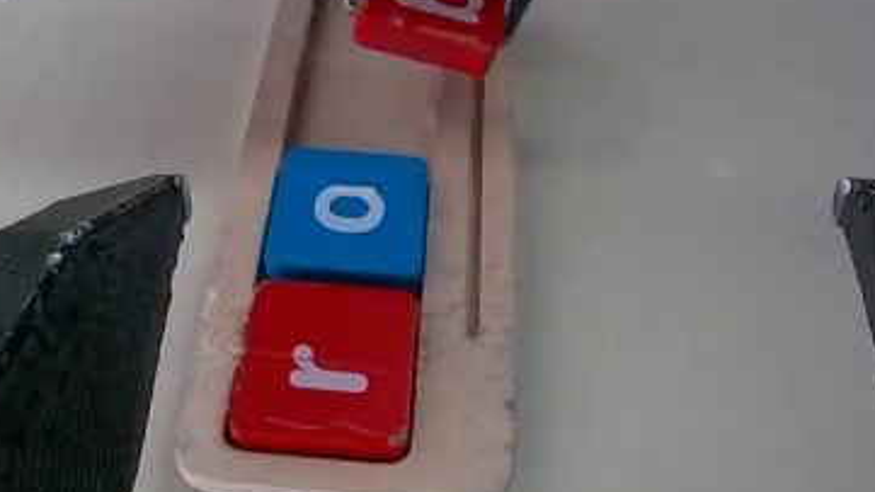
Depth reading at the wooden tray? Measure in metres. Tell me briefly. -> It's 0.223 m away.
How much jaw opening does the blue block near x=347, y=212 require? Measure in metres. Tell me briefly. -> Around 0.031 m across.
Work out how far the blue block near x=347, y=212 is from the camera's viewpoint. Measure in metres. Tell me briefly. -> The camera is 0.194 m from the blue block near x=347, y=212.
